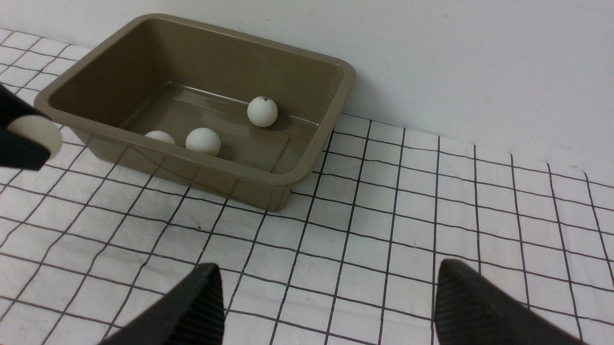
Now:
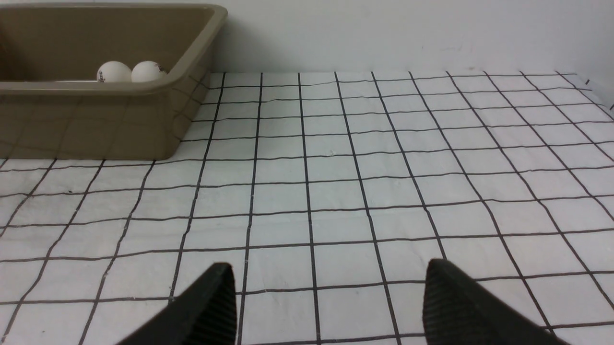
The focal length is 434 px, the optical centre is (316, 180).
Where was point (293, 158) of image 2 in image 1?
[380, 240]
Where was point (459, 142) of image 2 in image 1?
[534, 264]
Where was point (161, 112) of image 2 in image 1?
[283, 190]
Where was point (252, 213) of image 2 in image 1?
[336, 296]
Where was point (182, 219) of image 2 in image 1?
[281, 285]
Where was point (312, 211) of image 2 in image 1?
[385, 308]
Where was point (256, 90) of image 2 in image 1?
[362, 142]
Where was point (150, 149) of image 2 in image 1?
[266, 200]
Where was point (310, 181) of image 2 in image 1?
[389, 272]
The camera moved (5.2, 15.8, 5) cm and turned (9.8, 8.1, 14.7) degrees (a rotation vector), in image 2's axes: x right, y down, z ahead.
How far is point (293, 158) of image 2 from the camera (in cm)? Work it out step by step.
Match in image 1: (380, 240)
Lens distortion: small
With the camera's turn undone = (380, 240) rotated by (-9.8, -8.1, -14.7) degrees = (343, 305)
Parallax in y = 305 - 158 = 147 px
Pixels from centre = 305 - 180 = 125 px
Depth = (focal length * move down - pixels from centre * move ahead) / parallax = (434 * 15.8 - 125 * 5) / 147 = (6857.2 - 625) / 147 = 6232.2 / 147 = 42.4 cm
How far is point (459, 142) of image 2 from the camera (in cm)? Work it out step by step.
Match in image 1: (534, 264)
Lens distortion: small
With the camera's turn undone = (534, 264) rotated by (-9.8, -8.1, -14.7) degrees = (491, 286)
Parallax in y = 286 - 142 = 144 px
Pixels from centre = 286 - 180 = 106 px
Depth = (focal length * move down - pixels from centre * move ahead) / parallax = (434 * 15.8 - 106 * 5) / 144 = (6857.2 - 530) / 144 = 6327.2 / 144 = 43.9 cm
